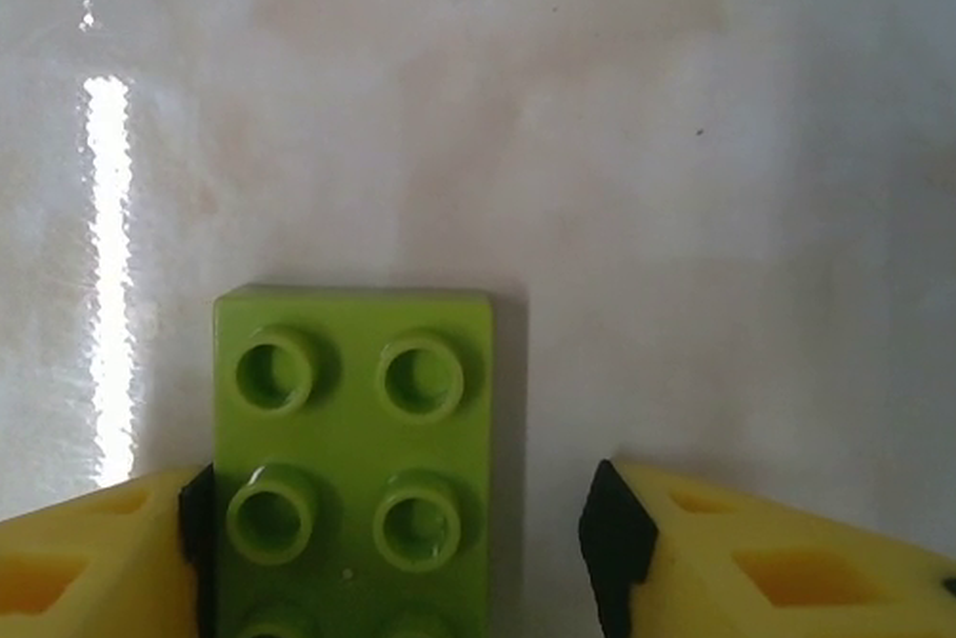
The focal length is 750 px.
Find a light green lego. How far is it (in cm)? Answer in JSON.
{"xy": [353, 395], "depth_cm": 8.3}
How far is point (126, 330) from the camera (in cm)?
9.5
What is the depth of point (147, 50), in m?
0.094
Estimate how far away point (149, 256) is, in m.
0.095
